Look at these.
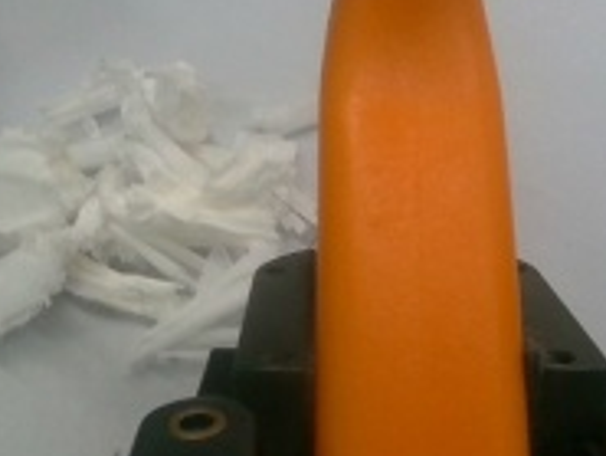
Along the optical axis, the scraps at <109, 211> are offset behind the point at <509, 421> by 16.3 cm.
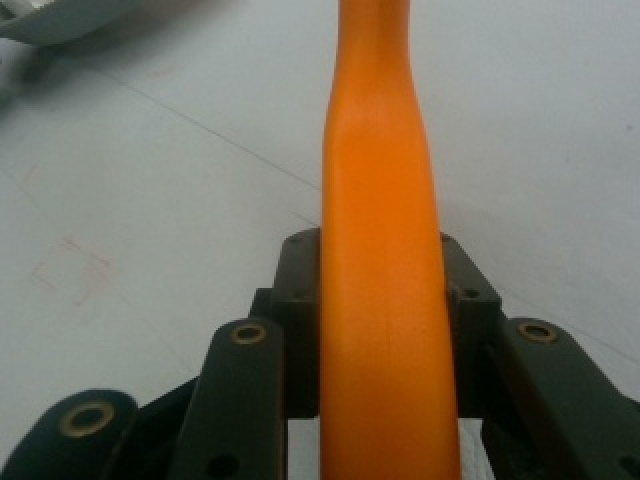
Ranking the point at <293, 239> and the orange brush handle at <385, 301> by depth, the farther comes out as the point at <293, 239>.
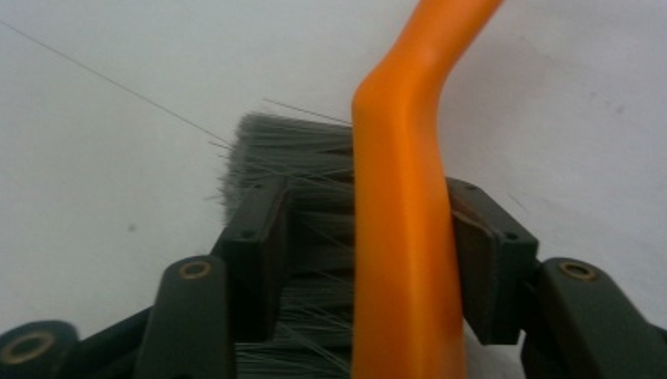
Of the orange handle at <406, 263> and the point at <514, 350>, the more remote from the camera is the point at <514, 350>.
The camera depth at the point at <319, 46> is 15.4 cm.
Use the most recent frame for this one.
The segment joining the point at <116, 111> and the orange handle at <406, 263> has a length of 15.0 cm.
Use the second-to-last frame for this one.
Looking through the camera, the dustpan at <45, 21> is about 26.8 cm away.
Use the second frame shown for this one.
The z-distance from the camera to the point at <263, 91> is 24.1 cm.
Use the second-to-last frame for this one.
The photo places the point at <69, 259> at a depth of 22.0 cm.
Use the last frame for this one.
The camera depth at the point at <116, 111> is 16.4 cm.
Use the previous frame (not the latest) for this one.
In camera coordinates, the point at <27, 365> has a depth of 19.4 cm.
